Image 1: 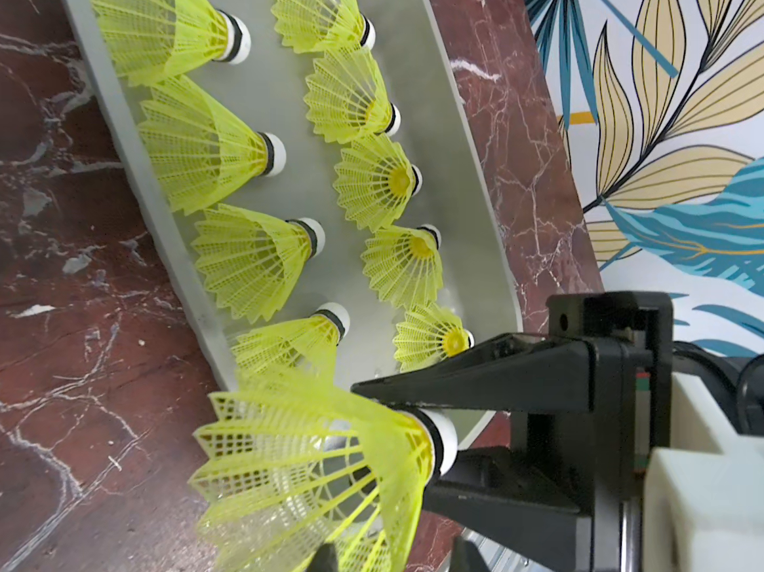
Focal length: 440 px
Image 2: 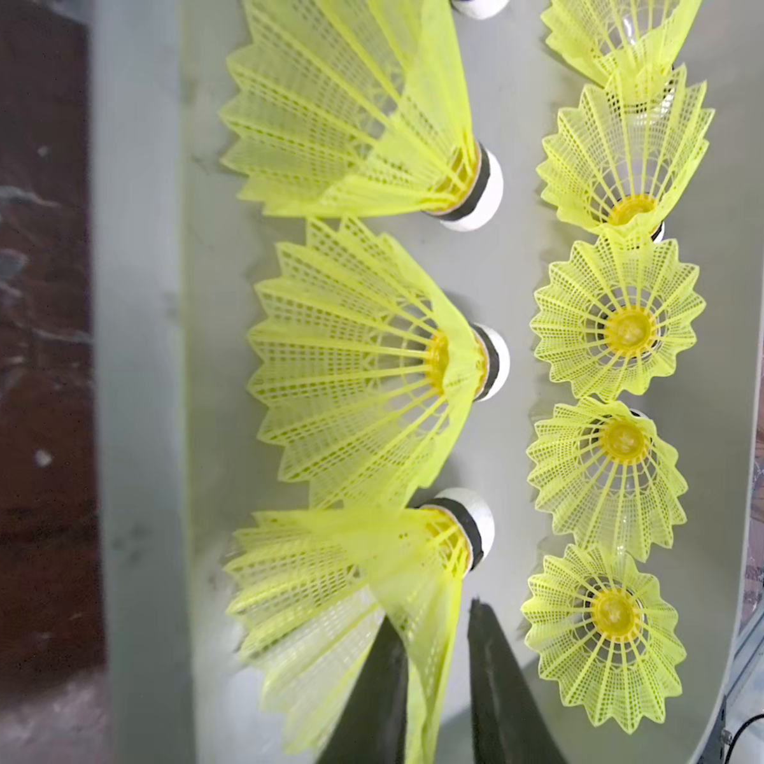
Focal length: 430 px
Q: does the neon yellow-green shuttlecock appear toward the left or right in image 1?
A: left
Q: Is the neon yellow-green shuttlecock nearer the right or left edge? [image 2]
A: right
